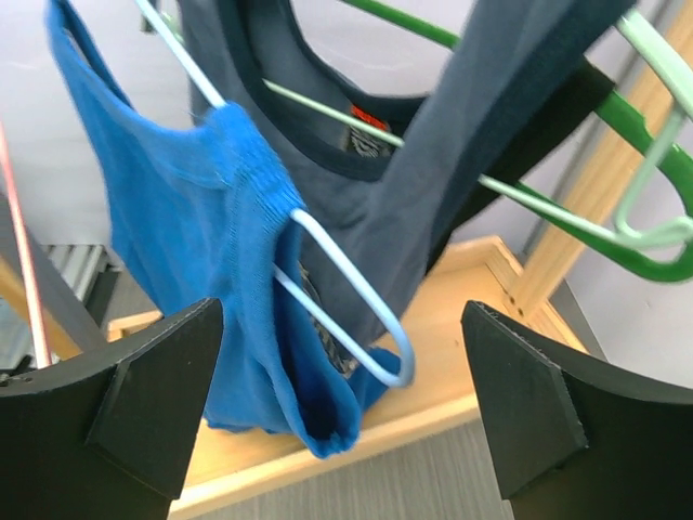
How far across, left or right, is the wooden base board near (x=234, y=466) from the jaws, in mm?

122mm to the left

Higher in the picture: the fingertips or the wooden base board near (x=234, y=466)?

The fingertips

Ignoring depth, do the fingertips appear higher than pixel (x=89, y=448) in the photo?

Yes

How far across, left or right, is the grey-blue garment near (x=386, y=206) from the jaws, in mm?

22mm to the right

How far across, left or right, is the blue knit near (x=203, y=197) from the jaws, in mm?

59mm to the left

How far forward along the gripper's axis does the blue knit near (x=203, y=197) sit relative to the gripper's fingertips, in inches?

Around 2.1in

